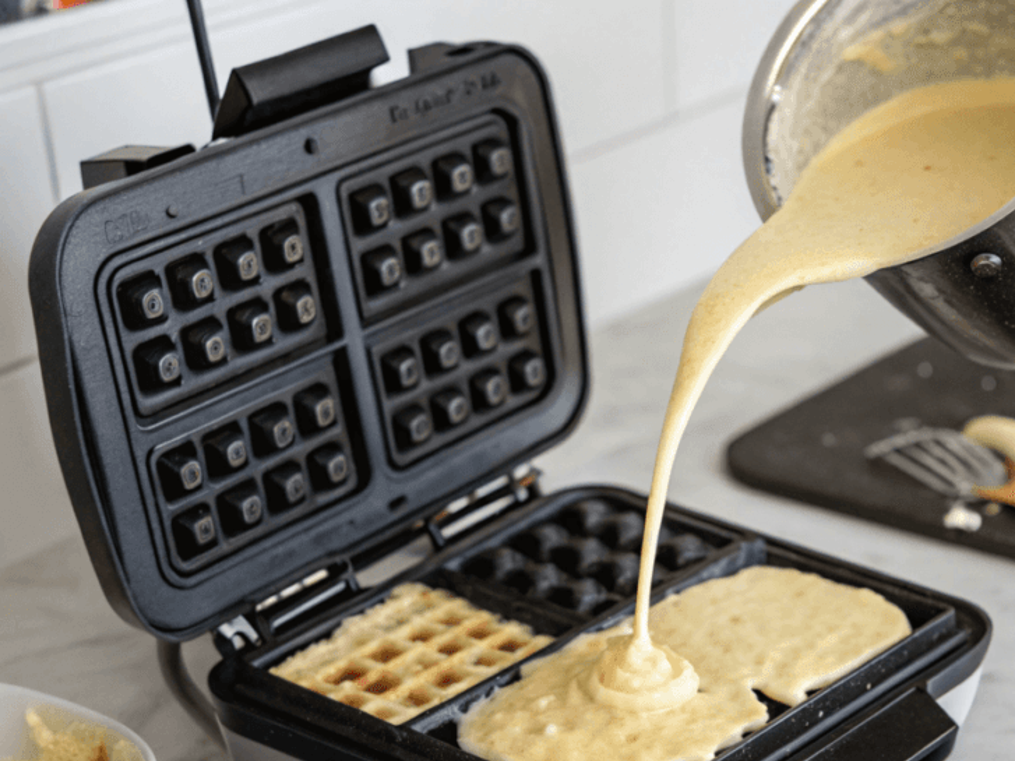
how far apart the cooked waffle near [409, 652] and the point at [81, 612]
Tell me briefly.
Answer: approx 8.3 in
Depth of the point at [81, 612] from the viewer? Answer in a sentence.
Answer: It's 41.8 in away.
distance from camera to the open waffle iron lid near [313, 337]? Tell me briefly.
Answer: 37.5 in or so.
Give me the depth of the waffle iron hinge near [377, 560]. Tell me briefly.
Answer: 40.1 in from the camera.
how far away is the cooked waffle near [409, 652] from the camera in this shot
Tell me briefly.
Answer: About 36.7 in.
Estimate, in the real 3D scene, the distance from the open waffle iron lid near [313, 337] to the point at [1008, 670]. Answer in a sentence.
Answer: They're about 12.6 in apart.
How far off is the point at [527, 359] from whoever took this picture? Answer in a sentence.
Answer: The point at [527, 359] sits about 40.9 in away.
